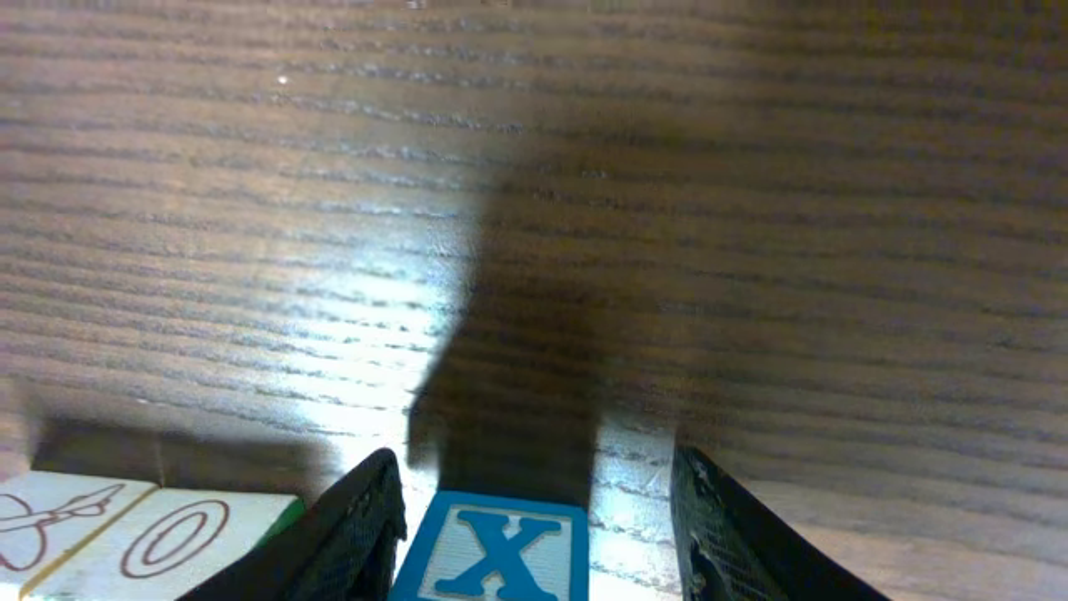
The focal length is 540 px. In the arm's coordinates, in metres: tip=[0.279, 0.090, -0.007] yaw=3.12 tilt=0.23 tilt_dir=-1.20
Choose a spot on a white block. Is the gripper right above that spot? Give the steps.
White block: at (187, 533)
Going straight down, the gripper lands at: (527, 497)
Error right in the image ≈ -0.061 m
Error up in the image ≈ -0.008 m
Image right, in the arm's axes = (cos(yaw), sin(yaw)) = (cos(3.12), sin(3.12)) = (-1.000, 0.022)
Image up, in the arm's axes = (-sin(yaw), cos(yaw)) = (-0.022, -1.000)
Move = error right * image right + error up * image up = -0.061 * (-1.000, 0.022) + (-0.008) * (-0.022, -1.000) = (0.061, 0.007) m
New position = tip + move = (0.279, 0.090) + (0.061, 0.007) = (0.340, 0.097) m
Length of the move = sqrt(0.061^2 + 0.007^2) = 0.061 m
Lined up (within 0.02 m)? 0.061 >= 0.02, so no
